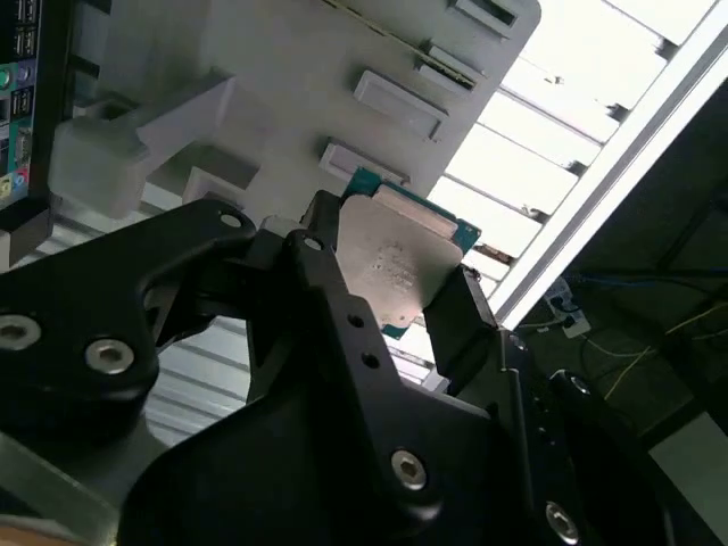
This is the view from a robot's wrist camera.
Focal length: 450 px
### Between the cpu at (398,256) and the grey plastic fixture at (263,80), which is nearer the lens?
The cpu.

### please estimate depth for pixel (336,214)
Approximately 0.132 m.

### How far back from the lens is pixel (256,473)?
Approximately 0.060 m.

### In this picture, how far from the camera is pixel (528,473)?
Approximately 0.072 m.

